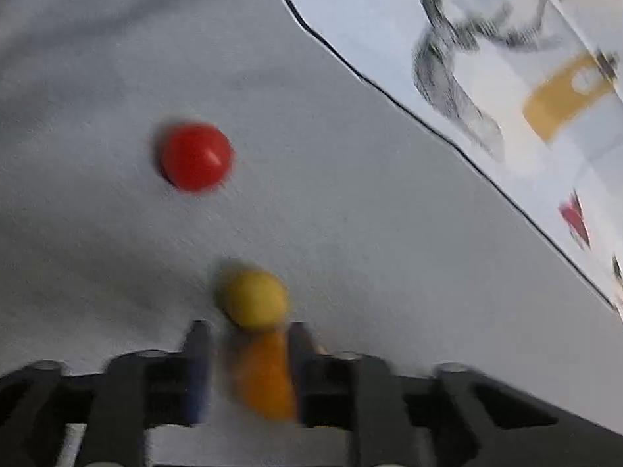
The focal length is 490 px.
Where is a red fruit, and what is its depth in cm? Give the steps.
Position in the image: (196, 156)
Endpoints: (156, 157), (234, 157)
Apparent size = 234 - 156 = 78 px
True size ~ 3.4 cm
Distance = focal length * true size / apparent size = 490 * 3.4 / 78 = 21.4 cm
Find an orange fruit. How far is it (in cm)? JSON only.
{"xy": [264, 383], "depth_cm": 19.4}
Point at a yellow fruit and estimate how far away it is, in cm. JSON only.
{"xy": [254, 297], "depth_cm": 20.8}
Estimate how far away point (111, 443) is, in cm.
6.9
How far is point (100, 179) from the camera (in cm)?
20.4
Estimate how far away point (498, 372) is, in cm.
32.3
